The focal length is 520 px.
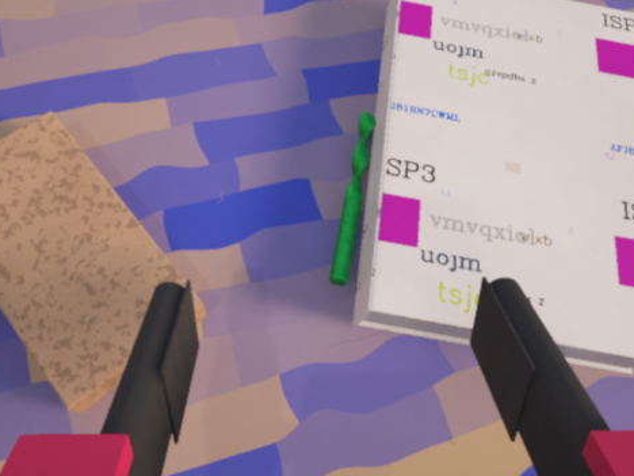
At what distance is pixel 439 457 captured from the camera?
0.687 feet

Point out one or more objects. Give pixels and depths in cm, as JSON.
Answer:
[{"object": "book", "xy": [515, 172], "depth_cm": 22.6}, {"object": "box", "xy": [56, 254], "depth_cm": 19.3}]

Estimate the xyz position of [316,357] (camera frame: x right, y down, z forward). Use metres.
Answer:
(0.000, 0.048, 0.215)

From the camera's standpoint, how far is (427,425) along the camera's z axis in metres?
0.213

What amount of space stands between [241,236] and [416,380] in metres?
0.094

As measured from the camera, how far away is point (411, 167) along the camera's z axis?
220 mm

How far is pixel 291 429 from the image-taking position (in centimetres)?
20.4

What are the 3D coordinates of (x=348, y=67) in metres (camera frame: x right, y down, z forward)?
(0.016, -0.088, 0.268)

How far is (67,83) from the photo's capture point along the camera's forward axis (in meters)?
0.242

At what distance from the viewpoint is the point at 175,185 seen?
232 millimetres

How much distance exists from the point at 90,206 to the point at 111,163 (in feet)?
0.121

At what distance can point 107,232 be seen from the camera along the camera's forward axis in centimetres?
19.9

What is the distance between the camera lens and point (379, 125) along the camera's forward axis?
24.2cm
